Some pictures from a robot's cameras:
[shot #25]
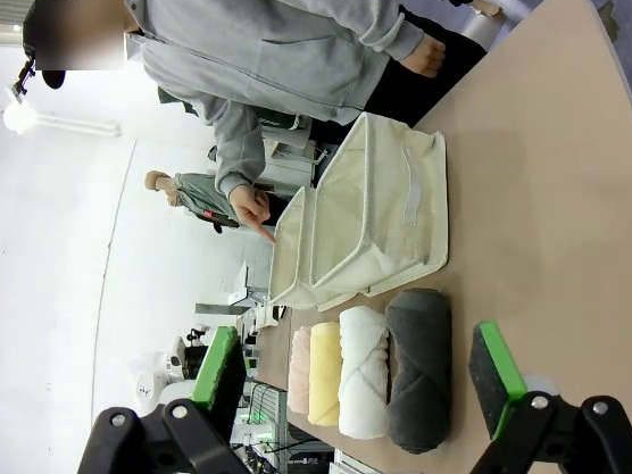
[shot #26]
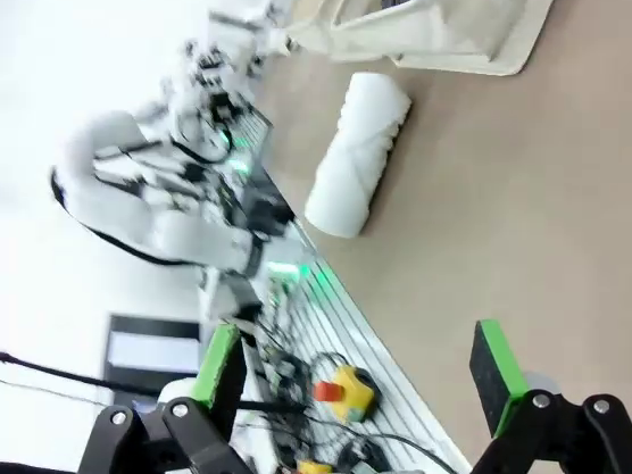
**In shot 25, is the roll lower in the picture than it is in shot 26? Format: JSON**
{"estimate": "yes"}

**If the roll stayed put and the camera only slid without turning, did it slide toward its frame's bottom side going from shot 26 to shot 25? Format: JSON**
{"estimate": "no"}

